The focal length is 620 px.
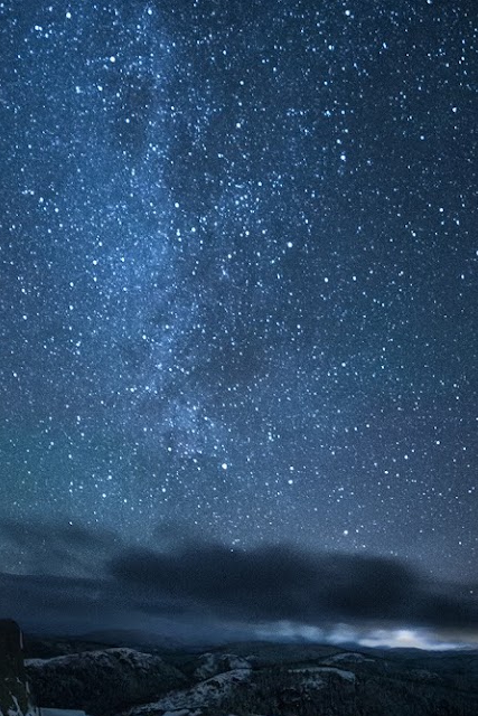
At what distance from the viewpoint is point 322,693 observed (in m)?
53.7

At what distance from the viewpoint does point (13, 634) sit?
29249mm

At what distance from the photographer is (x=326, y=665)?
66.5 metres

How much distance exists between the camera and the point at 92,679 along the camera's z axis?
5195 centimetres

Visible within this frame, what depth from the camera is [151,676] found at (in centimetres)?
5648

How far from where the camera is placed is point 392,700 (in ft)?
198

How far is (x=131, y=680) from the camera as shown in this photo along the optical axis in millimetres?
53510

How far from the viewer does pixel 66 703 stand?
1898 inches
